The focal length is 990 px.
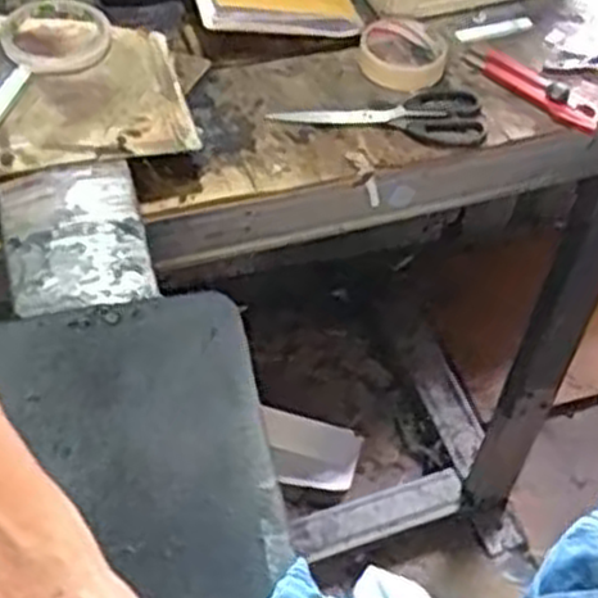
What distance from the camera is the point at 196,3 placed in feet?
2.90

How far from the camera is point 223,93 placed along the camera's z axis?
88.6cm

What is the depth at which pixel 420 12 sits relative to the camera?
91.3cm

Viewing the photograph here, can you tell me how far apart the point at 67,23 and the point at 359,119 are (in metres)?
0.26

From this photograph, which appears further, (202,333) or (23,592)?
(202,333)

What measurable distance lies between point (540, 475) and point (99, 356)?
112.3cm

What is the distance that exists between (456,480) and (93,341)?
96.6 cm

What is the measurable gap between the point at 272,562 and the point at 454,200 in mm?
439

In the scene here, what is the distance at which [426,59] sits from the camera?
910 millimetres

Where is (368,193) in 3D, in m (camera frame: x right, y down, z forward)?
(0.061, -0.092, 0.854)

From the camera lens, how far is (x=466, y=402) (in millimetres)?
1584

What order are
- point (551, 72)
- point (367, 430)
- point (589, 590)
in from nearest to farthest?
point (589, 590), point (551, 72), point (367, 430)

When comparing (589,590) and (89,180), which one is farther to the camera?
(89,180)

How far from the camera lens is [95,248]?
695 mm

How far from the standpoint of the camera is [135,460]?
58.8 centimetres

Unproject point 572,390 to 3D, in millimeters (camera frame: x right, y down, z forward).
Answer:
(458, 154, 1636)

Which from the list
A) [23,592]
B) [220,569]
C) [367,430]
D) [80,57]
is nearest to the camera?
[23,592]

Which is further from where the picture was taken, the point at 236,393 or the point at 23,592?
the point at 236,393

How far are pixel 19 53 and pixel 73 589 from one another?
502 millimetres

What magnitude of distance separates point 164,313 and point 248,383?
7.9 centimetres

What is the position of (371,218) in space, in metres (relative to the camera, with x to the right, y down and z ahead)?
(0.065, -0.072, 0.883)

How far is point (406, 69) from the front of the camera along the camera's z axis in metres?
0.89

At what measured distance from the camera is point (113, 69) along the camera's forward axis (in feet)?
2.65
